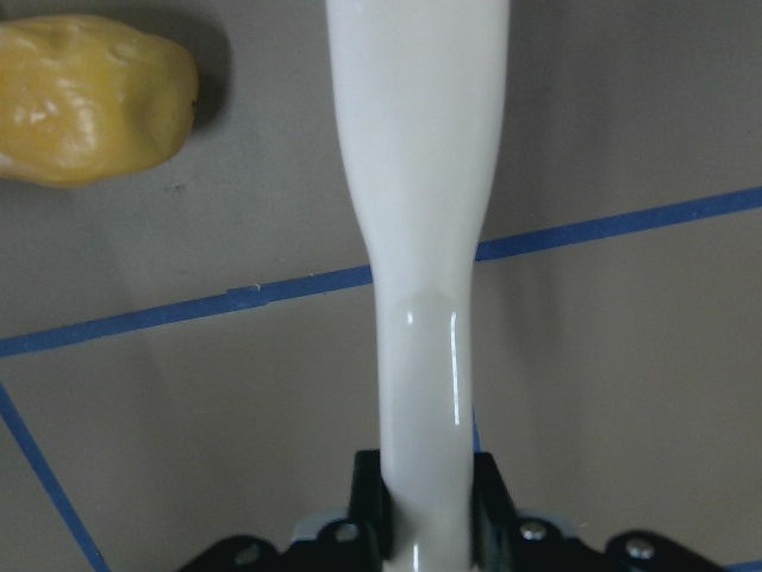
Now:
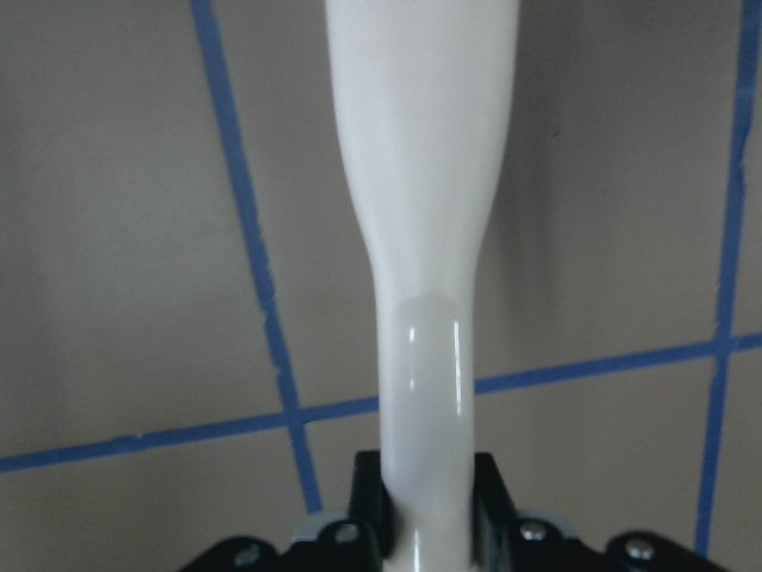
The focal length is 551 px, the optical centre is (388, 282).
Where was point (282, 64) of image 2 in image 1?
out of view
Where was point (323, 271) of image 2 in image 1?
hidden
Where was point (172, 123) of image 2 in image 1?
out of view
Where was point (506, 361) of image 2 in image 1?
[702, 180]
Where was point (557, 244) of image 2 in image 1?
out of view
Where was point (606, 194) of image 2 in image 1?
out of view
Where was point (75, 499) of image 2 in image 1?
[182, 370]
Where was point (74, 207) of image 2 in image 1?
out of view
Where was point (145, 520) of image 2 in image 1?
[261, 393]
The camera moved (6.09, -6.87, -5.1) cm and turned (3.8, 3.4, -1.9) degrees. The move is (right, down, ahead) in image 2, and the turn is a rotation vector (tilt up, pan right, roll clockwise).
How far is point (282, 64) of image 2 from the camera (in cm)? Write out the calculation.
Same point in image 1: out of view, so can't triangulate
Depth by eye ≈ 24.8 cm
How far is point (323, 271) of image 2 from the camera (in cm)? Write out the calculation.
Same point in image 1: hidden, so can't triangulate
Depth by eye ≈ 28.4 cm
